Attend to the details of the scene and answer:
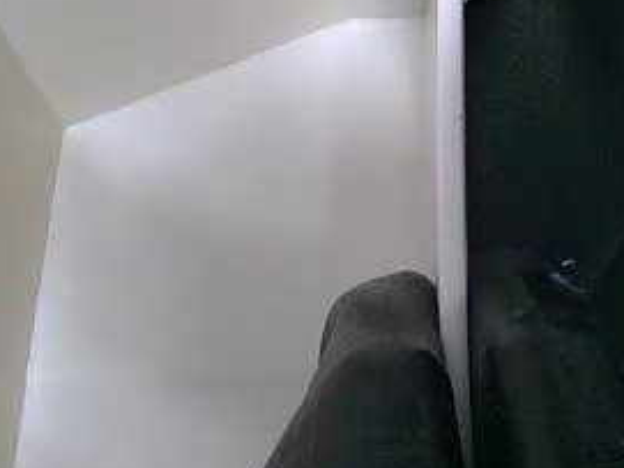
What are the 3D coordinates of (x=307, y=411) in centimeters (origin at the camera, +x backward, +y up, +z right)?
(-7.1, -1.3, 0.0)

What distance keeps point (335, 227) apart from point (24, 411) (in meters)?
0.055

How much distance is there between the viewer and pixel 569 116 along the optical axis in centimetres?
14.8

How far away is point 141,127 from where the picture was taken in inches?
6.22

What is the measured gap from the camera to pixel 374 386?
6.9 centimetres

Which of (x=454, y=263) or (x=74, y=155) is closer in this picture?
(x=454, y=263)

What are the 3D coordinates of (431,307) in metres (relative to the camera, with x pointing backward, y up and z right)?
(-0.082, -0.006, 0.011)

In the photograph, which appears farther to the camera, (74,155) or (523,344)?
(74,155)

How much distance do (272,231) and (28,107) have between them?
0.042 metres

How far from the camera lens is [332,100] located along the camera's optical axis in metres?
0.157

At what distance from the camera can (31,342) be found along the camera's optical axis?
13.0 centimetres

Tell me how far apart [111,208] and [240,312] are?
0.087 ft

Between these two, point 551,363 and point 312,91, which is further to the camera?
point 312,91

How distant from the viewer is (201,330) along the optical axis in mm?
144

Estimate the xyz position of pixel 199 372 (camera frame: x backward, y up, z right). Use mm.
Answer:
(-141, -21, -17)

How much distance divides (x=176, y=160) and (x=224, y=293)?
0.024m

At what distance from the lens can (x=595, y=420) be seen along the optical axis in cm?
6.2

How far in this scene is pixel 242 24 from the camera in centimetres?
15.1

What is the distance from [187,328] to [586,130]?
0.069 metres

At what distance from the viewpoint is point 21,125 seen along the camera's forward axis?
0.144 meters
